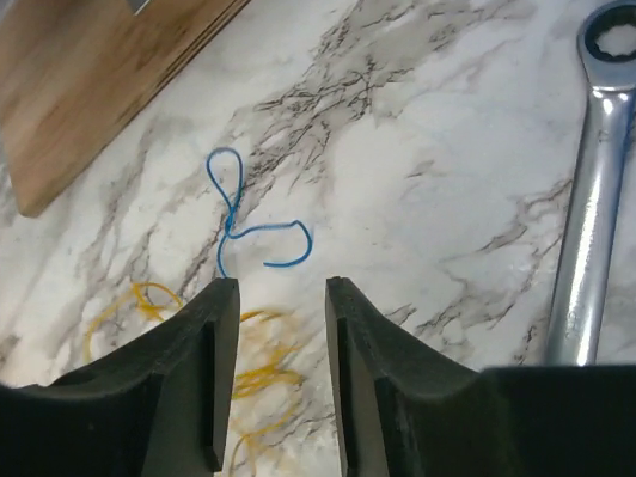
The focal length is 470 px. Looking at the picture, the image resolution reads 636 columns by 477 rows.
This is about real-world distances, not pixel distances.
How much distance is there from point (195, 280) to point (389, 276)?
0.12 m

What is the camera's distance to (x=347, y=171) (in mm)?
250

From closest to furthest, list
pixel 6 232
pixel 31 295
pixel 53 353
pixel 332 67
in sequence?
pixel 332 67, pixel 53 353, pixel 31 295, pixel 6 232

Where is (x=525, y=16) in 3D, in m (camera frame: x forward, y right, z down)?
(0.222, 0.098, -0.106)

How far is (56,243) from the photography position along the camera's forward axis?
353 millimetres

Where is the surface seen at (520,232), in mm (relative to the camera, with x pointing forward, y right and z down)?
(207, 88, -3)

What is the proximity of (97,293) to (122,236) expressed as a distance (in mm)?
44

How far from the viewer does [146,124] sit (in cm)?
33.1

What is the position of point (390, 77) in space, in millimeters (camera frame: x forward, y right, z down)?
(249, 38, -86)

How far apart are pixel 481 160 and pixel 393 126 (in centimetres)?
4.9

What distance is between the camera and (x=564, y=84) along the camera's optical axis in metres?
0.21

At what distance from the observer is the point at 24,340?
350 mm

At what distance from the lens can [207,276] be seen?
0.919 feet

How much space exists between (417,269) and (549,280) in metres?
0.06

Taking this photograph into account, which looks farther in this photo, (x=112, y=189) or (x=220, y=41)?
(x=112, y=189)

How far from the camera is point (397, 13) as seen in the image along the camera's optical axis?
0.834 feet

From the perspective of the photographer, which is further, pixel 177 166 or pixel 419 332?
pixel 177 166

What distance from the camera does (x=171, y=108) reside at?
1.057 ft

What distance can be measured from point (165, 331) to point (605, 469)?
8.4 centimetres

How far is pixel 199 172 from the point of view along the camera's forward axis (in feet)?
0.98

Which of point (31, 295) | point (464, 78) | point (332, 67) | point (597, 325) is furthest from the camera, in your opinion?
point (31, 295)

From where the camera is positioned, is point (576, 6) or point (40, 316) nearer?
point (576, 6)

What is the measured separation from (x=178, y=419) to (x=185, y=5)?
313mm
